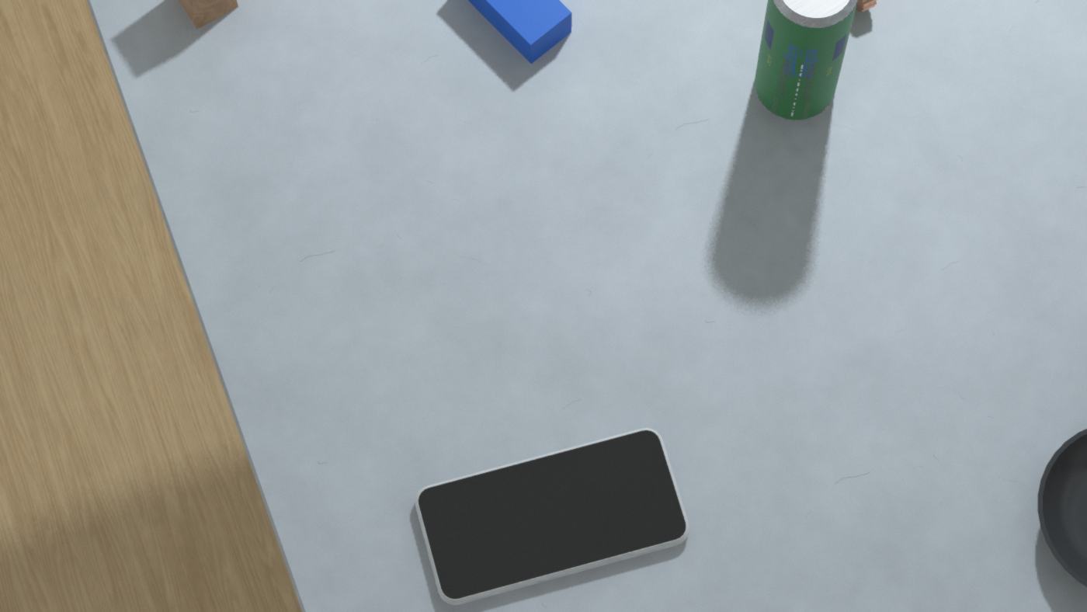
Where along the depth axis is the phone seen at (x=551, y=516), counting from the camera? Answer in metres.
approximately 1.39m
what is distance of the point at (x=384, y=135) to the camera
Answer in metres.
approximately 1.50m
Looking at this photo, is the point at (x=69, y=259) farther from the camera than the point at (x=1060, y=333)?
yes
